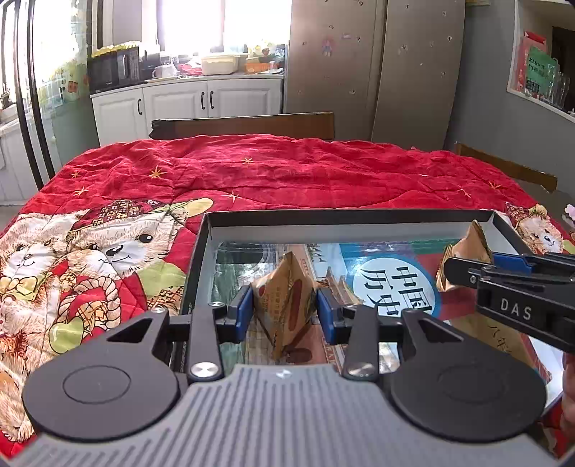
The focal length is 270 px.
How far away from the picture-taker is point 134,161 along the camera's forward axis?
1.251ft

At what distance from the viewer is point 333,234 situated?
0.768ft

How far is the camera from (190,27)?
1.534 m

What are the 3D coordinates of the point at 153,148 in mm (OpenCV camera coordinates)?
(-215, -132, 390)

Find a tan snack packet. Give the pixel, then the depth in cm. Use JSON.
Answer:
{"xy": [288, 306], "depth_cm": 13.6}

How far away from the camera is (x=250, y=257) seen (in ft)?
0.719

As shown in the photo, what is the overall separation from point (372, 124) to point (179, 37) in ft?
5.322

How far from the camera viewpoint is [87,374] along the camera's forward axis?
0.155 feet

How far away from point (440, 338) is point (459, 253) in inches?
5.19

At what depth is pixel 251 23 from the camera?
152.0 centimetres

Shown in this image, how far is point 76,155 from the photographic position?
1.478 meters

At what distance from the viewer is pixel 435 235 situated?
0.810 ft

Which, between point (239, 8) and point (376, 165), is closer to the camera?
point (376, 165)

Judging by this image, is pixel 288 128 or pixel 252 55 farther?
pixel 252 55

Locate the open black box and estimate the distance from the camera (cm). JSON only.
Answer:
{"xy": [360, 217], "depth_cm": 23.2}

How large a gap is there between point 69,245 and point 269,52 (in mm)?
1694

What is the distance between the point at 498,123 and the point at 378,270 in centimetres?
127.3

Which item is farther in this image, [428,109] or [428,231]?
[428,109]

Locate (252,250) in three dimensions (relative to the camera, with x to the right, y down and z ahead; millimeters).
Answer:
(-27, 19, 225)
